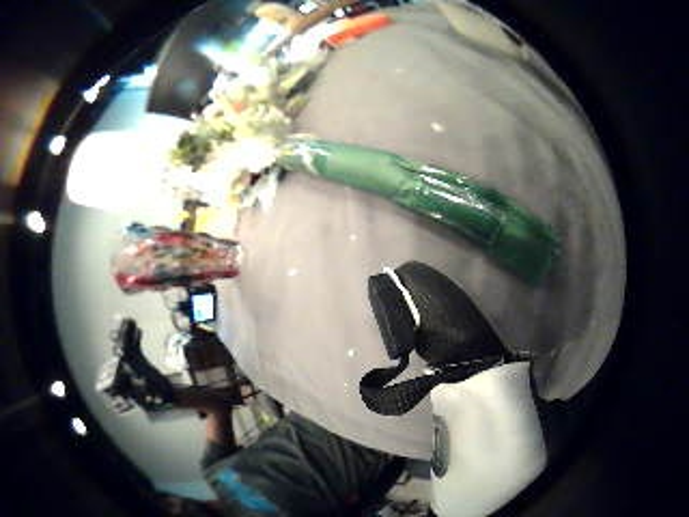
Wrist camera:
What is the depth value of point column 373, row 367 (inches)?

4.6 in.

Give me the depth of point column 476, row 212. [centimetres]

5.7 cm.

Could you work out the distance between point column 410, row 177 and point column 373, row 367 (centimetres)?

13.2 cm.

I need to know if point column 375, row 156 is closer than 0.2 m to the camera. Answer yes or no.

Yes.

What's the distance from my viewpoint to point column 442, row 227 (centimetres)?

8.9 cm.

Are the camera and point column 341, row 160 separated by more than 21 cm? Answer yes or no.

No.

